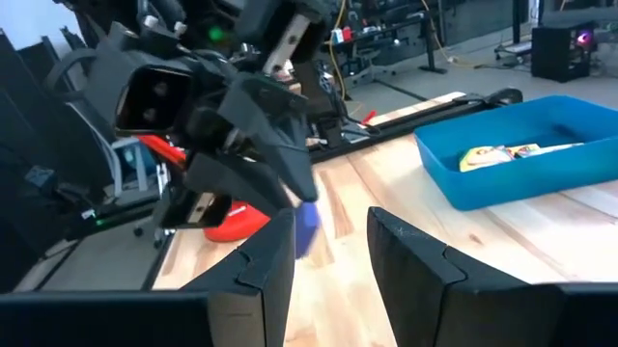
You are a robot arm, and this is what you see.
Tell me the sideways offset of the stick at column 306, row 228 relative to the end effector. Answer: Left by 1.1 centimetres.
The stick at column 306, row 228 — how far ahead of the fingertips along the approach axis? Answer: 3.4 centimetres.
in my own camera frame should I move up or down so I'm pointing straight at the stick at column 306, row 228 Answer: Down.
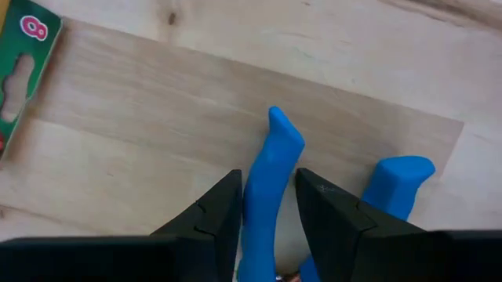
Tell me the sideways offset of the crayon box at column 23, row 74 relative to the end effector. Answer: Left by 10.2 centimetres.
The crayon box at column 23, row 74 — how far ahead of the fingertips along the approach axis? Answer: 0.9 centimetres.
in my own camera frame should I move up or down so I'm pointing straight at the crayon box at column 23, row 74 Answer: Up.
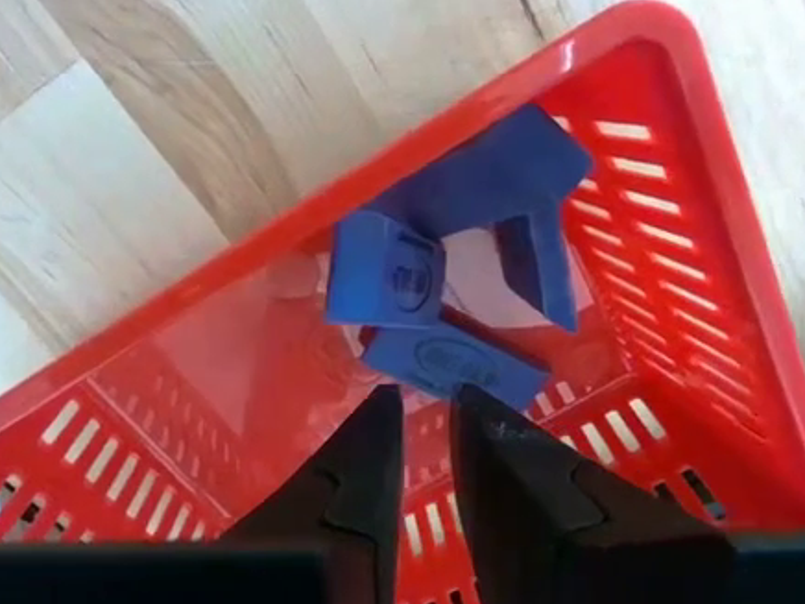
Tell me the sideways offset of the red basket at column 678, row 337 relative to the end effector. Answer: Right by 4.5 centimetres.
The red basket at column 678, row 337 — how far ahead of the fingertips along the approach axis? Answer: 0.7 centimetres.
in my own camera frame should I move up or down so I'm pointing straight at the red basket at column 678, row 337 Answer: Up.
